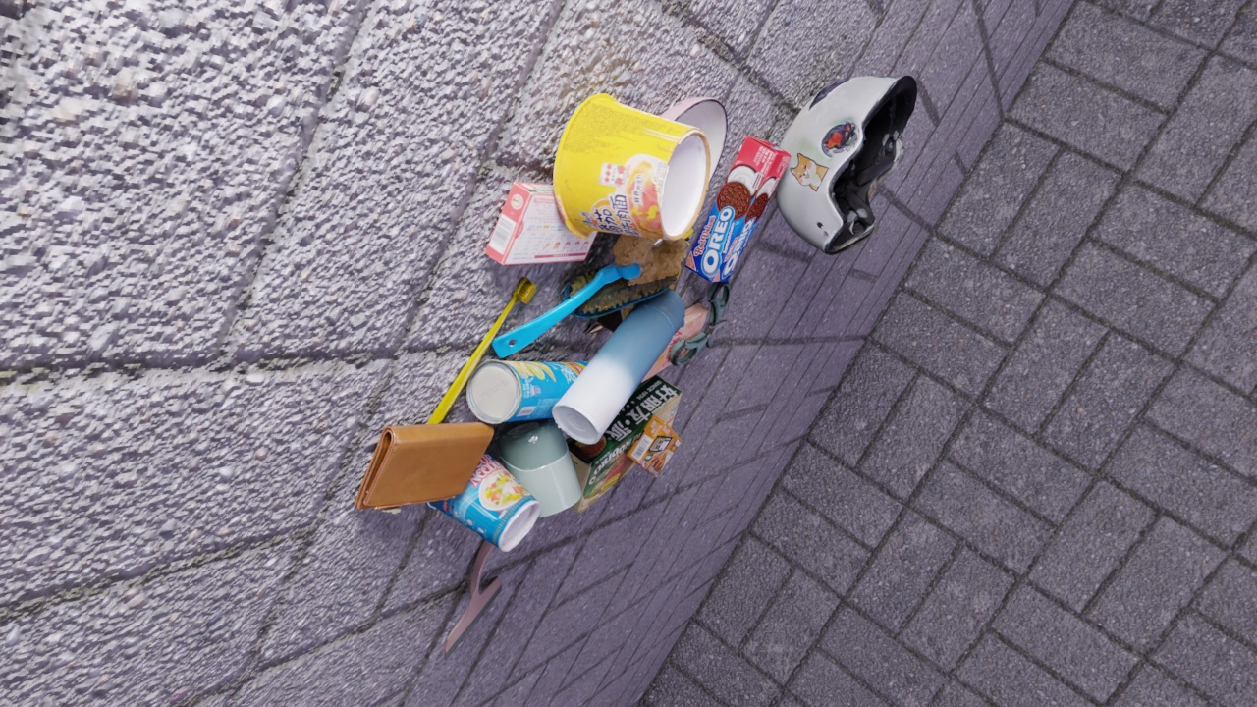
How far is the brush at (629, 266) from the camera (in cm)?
98.9
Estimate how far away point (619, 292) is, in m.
1.032
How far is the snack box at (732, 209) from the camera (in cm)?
128.0
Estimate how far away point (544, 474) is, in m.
1.082
